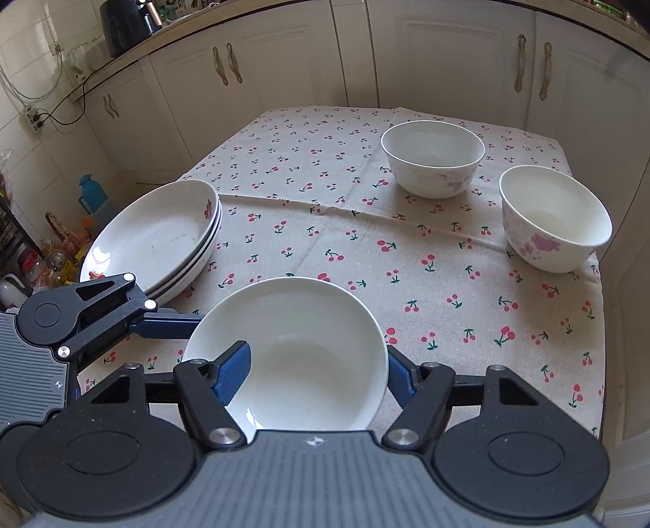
Looking at the white bowl near (293, 349) and the blue flask near (87, 190), the one further back is the blue flask.
In camera coordinates, the cherry-print tablecloth near (325, 227) has a depth of 0.29 meters.
From the lens, the spot at (460, 411) is about 0.15 meters away.
As the crow flies, the white bowl near (293, 349) to the blue flask near (87, 190) is 1.69 meters.
The spot at (114, 167) and the cherry-print tablecloth near (325, 227) sit about 1.85 meters from each other.
